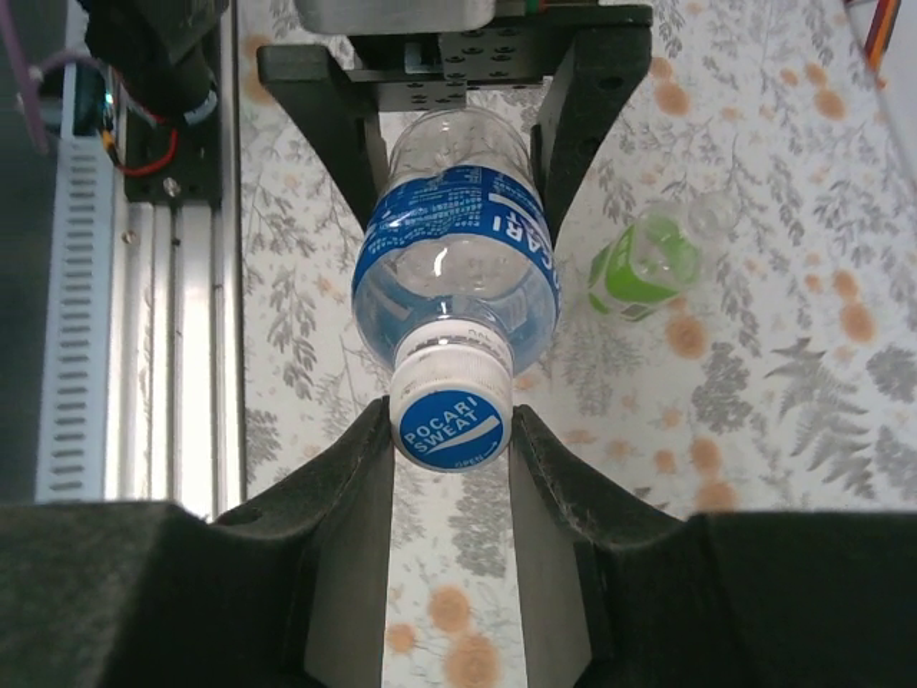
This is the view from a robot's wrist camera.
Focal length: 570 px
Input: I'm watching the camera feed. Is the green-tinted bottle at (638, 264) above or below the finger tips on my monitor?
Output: In the frame, the green-tinted bottle at (638, 264) is above the finger tips.
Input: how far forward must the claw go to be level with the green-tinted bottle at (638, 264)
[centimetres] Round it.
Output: Around 22 centimetres to go.
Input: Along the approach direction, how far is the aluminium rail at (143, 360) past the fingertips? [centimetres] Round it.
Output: The aluminium rail at (143, 360): 17 centimetres.
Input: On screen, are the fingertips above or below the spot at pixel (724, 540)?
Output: In the image, the fingertips are above the spot at pixel (724, 540).
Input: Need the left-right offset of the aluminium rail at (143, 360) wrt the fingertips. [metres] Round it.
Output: From here, 0.23 metres to the left.
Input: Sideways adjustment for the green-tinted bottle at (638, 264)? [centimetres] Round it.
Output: Should be 13 centimetres to the right.
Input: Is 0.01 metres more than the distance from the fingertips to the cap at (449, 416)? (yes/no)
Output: No.
